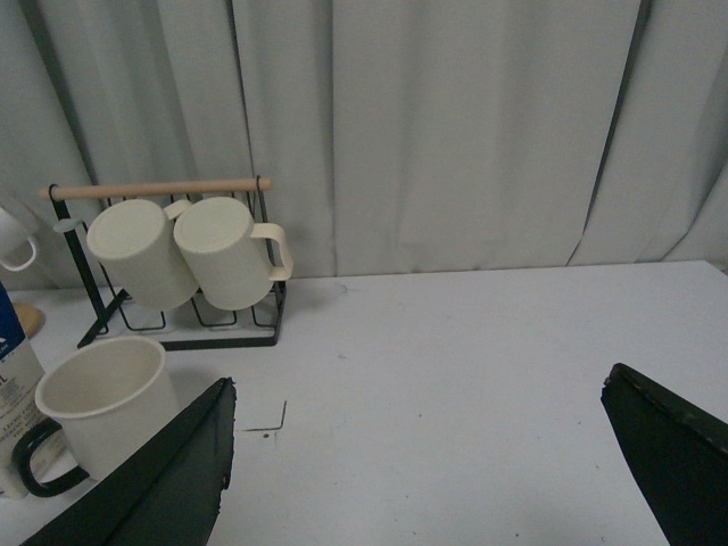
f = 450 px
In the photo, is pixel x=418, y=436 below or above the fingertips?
below
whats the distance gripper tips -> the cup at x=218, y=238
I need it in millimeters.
360mm
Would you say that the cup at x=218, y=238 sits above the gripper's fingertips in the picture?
yes
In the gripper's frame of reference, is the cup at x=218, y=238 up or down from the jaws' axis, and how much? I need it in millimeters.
down: 110mm
